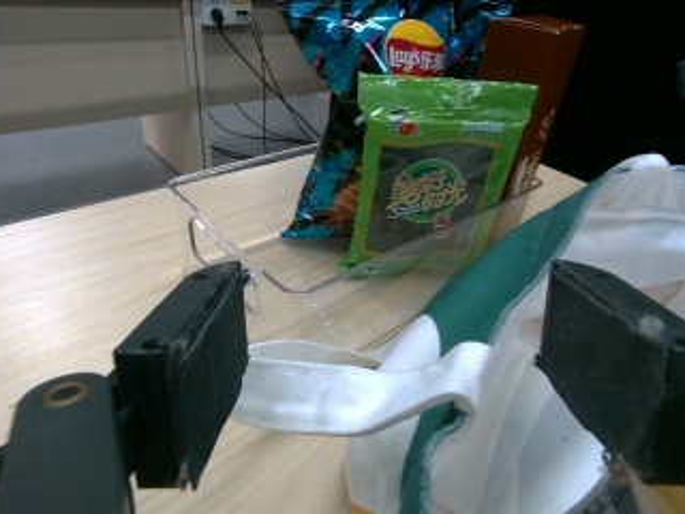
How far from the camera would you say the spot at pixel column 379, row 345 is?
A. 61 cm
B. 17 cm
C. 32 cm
C
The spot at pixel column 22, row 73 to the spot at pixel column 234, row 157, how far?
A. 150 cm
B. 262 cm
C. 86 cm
C
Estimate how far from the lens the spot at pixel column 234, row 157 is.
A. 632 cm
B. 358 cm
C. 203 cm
C
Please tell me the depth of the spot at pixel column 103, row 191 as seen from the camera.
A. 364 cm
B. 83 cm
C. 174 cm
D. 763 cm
C
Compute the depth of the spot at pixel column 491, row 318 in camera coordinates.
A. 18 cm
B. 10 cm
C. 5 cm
A
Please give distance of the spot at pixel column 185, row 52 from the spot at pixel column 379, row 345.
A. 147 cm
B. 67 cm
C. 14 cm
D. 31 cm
A
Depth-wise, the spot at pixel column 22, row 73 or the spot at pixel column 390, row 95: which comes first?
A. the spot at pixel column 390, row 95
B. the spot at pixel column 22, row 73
A
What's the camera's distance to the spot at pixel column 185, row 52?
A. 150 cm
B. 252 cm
A
